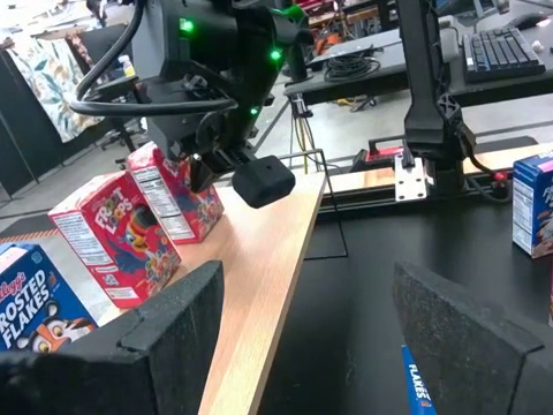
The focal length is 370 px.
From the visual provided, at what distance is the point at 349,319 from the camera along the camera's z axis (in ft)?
1.533

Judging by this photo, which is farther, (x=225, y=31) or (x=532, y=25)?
(x=532, y=25)

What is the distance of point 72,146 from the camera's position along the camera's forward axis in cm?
498.8

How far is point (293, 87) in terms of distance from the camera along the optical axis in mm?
1062

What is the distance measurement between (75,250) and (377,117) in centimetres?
333.4

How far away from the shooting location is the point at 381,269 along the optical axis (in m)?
0.528

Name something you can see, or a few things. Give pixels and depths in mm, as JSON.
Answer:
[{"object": "blue Frosted Flakes", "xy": [2, 306], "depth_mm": 238}]

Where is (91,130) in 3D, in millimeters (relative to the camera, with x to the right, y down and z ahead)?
(-2567, -1062, 5152)

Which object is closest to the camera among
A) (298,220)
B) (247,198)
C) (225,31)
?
(225,31)

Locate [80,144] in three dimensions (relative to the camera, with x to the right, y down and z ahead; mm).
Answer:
(-2680, -856, 5060)

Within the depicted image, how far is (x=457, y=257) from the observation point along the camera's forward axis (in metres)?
0.502

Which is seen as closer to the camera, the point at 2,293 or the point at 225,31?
the point at 2,293

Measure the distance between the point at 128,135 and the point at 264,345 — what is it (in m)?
4.230

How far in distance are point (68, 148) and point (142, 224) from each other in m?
5.342

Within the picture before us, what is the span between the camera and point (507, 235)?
20.12 inches

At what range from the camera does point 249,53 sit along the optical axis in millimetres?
305

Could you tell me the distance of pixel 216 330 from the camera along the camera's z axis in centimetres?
9.4

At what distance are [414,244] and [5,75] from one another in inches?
208.74
